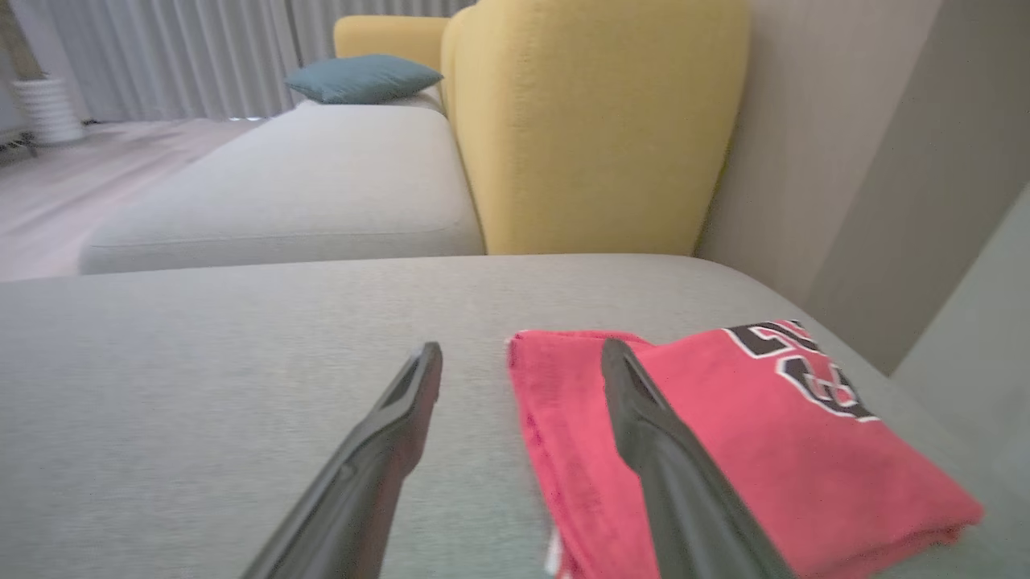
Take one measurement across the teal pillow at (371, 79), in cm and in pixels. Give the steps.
Actual span ≈ 55.8 cm
Opposite edges: (290, 88), (437, 72)
Span in the image = √((437 - 290)² + (88 - 72)²) = 148 px
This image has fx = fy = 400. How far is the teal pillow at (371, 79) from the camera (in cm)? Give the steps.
Depth = focal length × actual span / span in the image = 400 × 55.8 / 148 = 150.8 cm
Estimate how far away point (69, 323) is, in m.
0.278
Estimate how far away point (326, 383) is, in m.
0.236
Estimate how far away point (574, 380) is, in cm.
20.8
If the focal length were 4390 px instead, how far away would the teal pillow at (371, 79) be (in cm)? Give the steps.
Depth = focal length × actual span / span in the image = 4390 × 55.8 / 148 = 1655.1 cm
